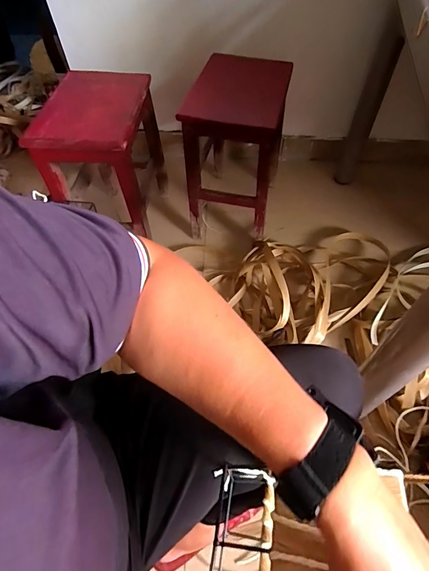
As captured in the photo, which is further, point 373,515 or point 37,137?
point 37,137

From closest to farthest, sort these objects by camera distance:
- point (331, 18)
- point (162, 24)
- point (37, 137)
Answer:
point (37, 137), point (331, 18), point (162, 24)

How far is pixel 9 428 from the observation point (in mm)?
189

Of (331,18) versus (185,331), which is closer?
(185,331)

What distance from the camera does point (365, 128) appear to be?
122.5 cm

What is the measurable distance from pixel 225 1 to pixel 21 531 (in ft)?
4.32

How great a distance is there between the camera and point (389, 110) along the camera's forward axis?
3.736ft

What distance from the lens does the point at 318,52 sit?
1.08m

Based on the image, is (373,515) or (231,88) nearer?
(373,515)

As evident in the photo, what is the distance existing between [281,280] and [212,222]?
0.39 metres

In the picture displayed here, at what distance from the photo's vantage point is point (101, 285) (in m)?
0.24

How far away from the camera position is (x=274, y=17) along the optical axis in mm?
945

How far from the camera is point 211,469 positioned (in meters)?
0.43

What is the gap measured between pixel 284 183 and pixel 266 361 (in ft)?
3.75

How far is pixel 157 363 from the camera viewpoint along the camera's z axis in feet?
0.91

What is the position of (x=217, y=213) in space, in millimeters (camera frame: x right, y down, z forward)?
(14, -264, 1217)

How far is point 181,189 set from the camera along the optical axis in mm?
1313

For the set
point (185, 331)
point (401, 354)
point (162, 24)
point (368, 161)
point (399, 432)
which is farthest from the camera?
point (368, 161)

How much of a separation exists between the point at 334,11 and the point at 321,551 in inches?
50.93

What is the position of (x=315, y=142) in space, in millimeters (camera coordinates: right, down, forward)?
(402, -575, 1296)

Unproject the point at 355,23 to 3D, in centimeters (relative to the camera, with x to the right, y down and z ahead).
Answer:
(45.9, -85.7, 98.9)

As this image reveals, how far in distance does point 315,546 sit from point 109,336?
0.743ft

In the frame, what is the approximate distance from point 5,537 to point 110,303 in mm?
123
